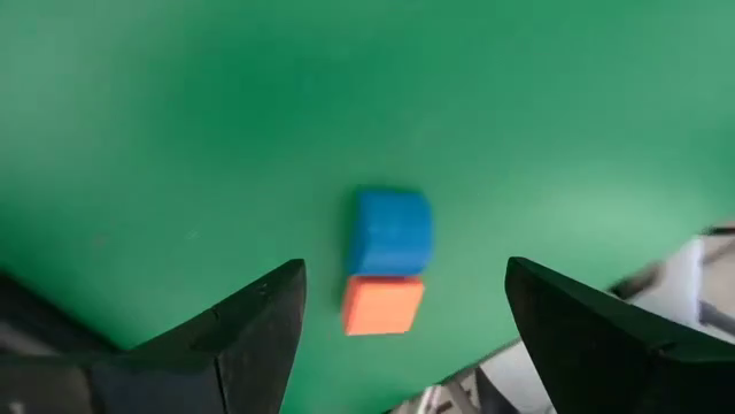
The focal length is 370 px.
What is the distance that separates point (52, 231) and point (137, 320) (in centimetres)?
5.4

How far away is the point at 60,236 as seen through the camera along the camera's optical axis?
5.52 inches

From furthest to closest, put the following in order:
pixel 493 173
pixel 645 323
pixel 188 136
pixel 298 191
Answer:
1. pixel 493 173
2. pixel 298 191
3. pixel 188 136
4. pixel 645 323

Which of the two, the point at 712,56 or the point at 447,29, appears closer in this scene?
the point at 447,29

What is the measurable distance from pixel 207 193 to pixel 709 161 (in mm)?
288

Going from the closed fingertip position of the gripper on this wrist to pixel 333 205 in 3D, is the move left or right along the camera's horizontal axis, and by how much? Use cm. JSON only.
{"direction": "left", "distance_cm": 2.7}

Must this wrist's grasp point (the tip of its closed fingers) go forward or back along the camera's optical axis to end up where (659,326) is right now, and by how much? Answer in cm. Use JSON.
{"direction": "back", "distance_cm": 4.5}

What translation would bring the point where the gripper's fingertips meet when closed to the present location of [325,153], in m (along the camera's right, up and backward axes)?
(-0.029, 0.043, -0.046)

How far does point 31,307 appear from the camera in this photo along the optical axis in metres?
0.14

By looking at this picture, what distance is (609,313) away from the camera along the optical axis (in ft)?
0.23

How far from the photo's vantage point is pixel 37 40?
0.360 ft

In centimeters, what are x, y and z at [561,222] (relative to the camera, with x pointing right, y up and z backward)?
(11.2, -0.7, -21.8)

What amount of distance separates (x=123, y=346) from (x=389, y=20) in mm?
186

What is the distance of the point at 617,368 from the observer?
6.4cm

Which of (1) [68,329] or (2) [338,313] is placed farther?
(2) [338,313]

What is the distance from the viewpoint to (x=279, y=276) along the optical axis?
0.287 feet

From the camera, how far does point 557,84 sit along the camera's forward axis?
0.17 m

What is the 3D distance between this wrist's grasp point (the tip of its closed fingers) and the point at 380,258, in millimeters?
52

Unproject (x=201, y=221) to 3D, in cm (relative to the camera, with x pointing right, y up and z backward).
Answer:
(-7.0, -0.4, -15.4)

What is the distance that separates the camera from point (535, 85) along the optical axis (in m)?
0.17

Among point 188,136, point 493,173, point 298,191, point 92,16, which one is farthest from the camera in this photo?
point 493,173

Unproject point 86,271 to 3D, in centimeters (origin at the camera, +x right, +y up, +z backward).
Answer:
(-11.6, -2.5, -15.0)

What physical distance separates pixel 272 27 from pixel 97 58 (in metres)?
0.06

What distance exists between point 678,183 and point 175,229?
0.939 feet

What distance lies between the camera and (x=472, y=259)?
0.21m

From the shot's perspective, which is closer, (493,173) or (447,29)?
(447,29)

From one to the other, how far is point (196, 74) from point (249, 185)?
0.151 ft
